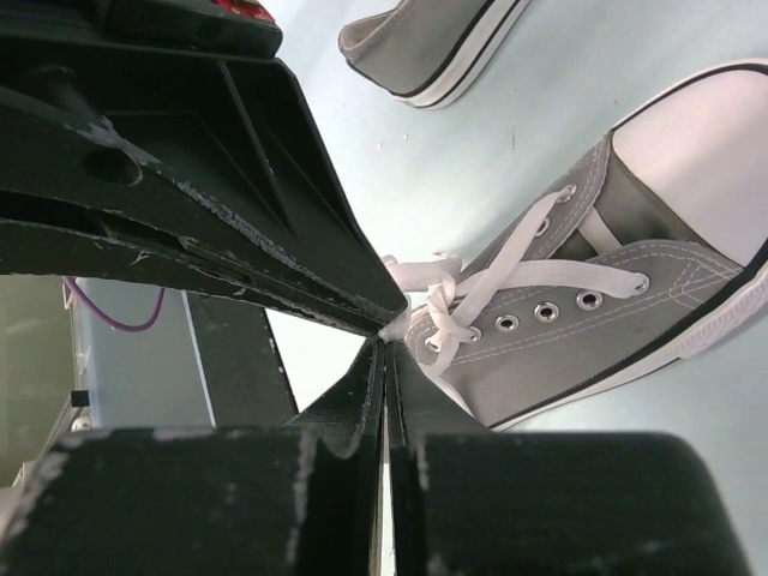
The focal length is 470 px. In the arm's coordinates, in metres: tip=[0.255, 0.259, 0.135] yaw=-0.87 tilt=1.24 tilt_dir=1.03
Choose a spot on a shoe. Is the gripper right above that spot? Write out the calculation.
Shoe: pixel (425, 48)
Where the gripper would land: (503, 356)
Offset right in the picture ≈ -0.035 m
Offset up in the picture ≈ 0.171 m
Picture right, in the arm's axes = (cos(yaw), sin(yaw)) = (cos(-0.87), sin(-0.87)) = (0.645, -0.764)
Picture up, in the arm's axes = (-sin(yaw), cos(yaw)) = (0.764, 0.645)
Move = offset right * picture right + offset up * picture up = -0.035 * (0.645, -0.764) + 0.171 * (0.764, 0.645) = (0.108, 0.137) m
New position = tip + move = (0.255, 0.259) + (0.108, 0.137) = (0.363, 0.396) m
Length of the move = sqrt(0.108^2 + 0.137^2) = 0.174 m
Lined up (within 0.02 m)? 0.174 >= 0.02, so no
